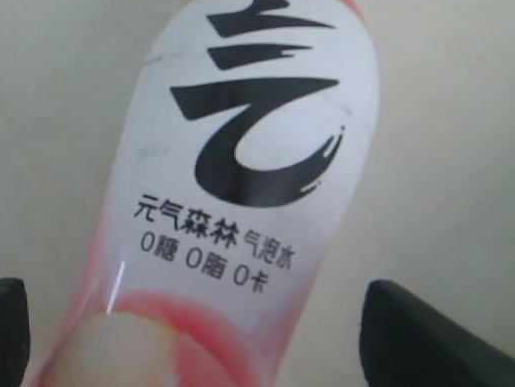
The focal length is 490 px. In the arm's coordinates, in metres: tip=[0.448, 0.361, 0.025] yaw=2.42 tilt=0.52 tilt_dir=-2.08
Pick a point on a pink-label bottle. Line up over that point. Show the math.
Pink-label bottle: pixel (246, 208)
Where the gripper would land: (200, 315)
Offset right in the picture ~ 0.011 m
Offset up in the picture ~ 0.026 m
Picture right, in the arm's axes = (cos(yaw), sin(yaw)) = (cos(2.42), sin(2.42)) = (-0.751, 0.661)
Picture up, in the arm's axes = (-sin(yaw), cos(yaw)) = (-0.661, -0.751)
Move = offset right * picture right + offset up * picture up = 0.011 * (-0.751, 0.661) + 0.026 * (-0.661, -0.751) = (-0.025, -0.012) m
Target = tip + move = (0.448, 0.361) + (-0.025, -0.012) = (0.423, 0.349) m
Distance to move = sqrt((-0.025)**2 + (-0.012)**2) = 0.028 m
Lined up to begin with (within 0.02 m)? 0.028 >= 0.02, so no
